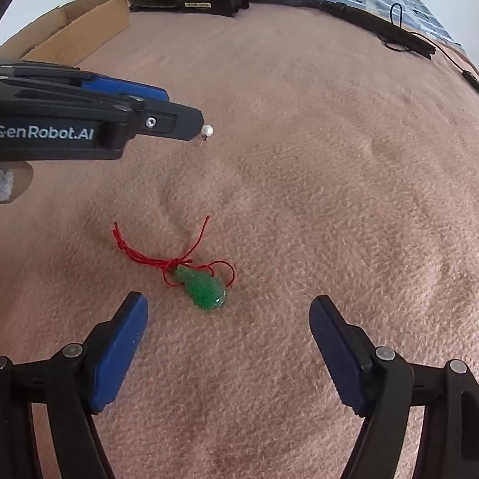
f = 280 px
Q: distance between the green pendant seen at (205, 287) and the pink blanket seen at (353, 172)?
12.5 centimetres.
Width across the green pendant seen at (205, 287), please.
1.5 centimetres.
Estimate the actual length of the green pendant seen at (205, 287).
2.6 centimetres.
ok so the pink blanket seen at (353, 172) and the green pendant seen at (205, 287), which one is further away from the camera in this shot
The pink blanket.
